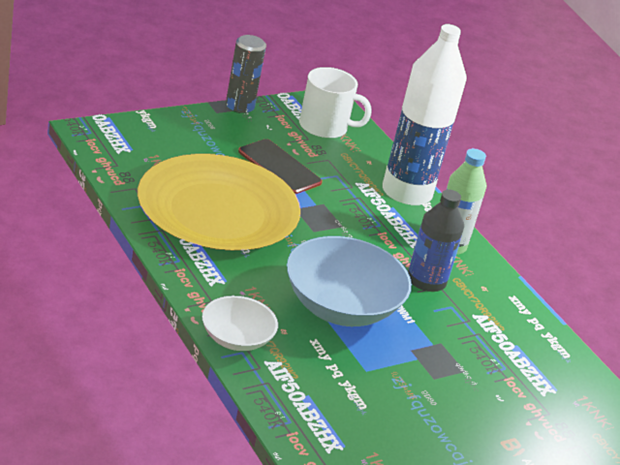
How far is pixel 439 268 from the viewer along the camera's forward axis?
2.141 metres

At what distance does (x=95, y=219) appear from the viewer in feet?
12.147

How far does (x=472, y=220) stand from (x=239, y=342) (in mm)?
470

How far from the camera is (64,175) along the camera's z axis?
3.838 metres

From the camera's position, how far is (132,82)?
14.119ft

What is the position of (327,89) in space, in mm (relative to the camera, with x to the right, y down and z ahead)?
(32, -258, 2519)

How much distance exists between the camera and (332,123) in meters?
2.464

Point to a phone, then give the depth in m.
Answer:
[280,165], 2.364 m

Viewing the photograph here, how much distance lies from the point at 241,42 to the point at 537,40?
2.830m

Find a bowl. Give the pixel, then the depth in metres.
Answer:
[239, 323], 2.014 metres

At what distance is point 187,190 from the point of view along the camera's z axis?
2260 millimetres

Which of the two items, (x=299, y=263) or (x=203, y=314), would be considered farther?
(x=299, y=263)

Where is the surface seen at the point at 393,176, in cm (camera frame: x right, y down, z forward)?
(14.0, -9.3, 234.1)

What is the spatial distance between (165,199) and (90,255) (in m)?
1.396

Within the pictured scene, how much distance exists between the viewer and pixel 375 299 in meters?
2.110

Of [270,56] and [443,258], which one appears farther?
[270,56]

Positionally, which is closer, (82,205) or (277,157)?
(277,157)

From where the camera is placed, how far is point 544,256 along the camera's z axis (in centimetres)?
395.1

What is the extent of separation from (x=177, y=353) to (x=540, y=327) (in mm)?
1372
